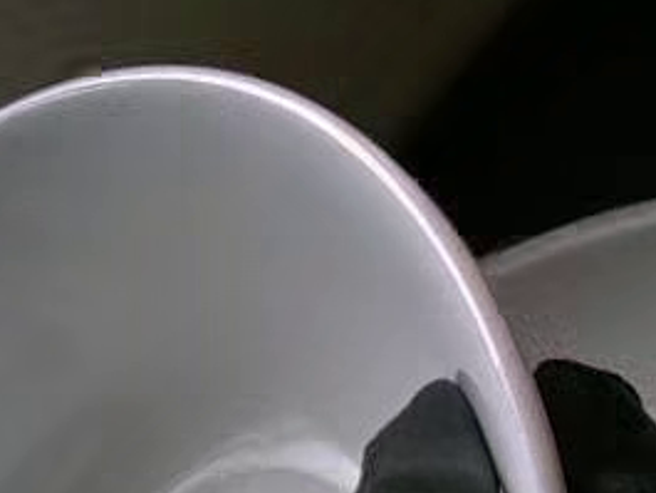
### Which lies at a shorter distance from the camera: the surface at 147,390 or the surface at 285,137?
the surface at 285,137

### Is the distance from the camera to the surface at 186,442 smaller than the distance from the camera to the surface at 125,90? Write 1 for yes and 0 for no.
0

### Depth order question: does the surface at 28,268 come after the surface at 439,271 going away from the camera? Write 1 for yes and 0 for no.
1

